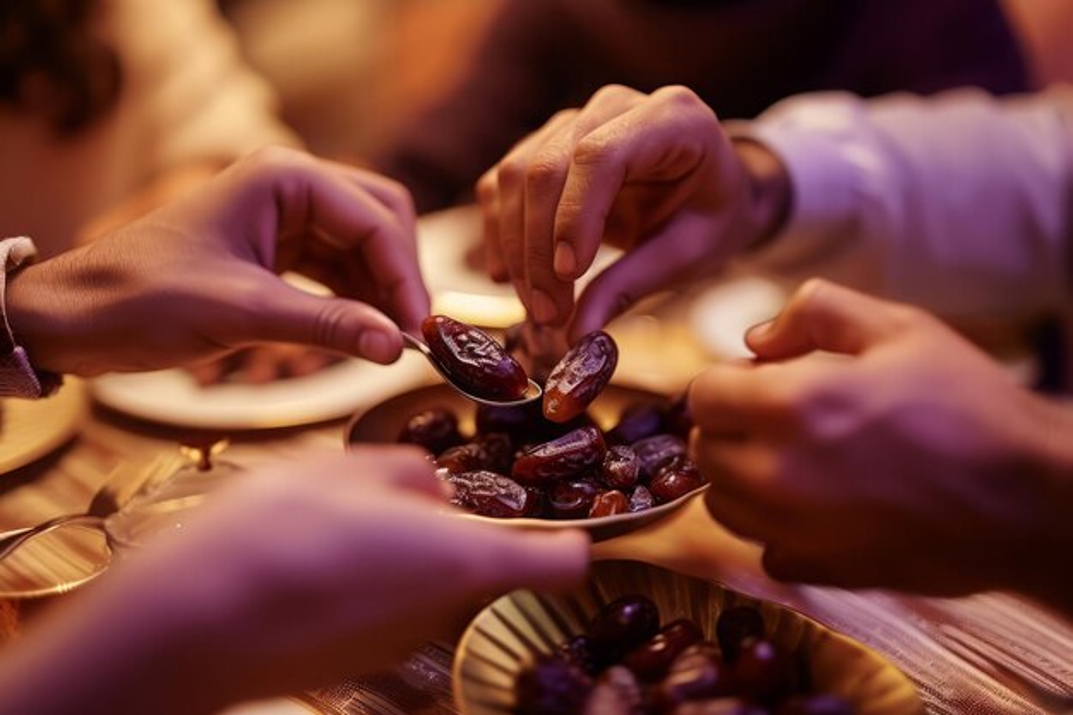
Q1. Please work out how wide the date fruit @ column 473, row 359 is. No need to be exact. Answer in a sentence.
A1. For the date fruit @ column 473, row 359, the width is 2 cm.

Q2. Give an estimate of the overall length of the date fruit @ column 473, row 359. No need to be exact. Answer in a sentence.
A2. The real-world length of the date fruit @ column 473, row 359 comes to approximately 5 cm.

Q3. Please determine how far apart the date fruit @ column 473, row 359 and the shallow bowl of dates @ column 547, row 456 are. No need to be exact. Answer in a sentence.
A3. The distance separating the date fruit @ column 473, row 359 and the shallow bowl of dates @ column 547, row 456 is roughly 5 cm.

